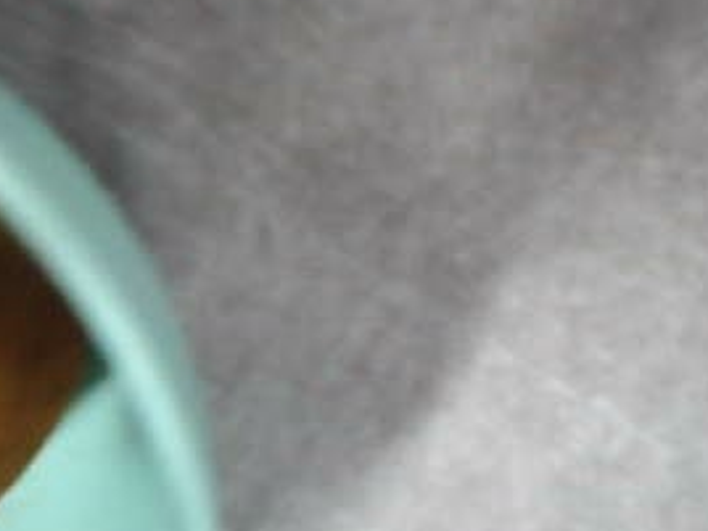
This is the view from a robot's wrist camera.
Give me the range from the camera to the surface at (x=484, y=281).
153 mm
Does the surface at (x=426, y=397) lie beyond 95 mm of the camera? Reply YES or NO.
YES
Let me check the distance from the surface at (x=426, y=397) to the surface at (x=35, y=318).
55 mm
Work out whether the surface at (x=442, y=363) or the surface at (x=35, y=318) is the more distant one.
the surface at (x=442, y=363)
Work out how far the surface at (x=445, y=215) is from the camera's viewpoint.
151 mm
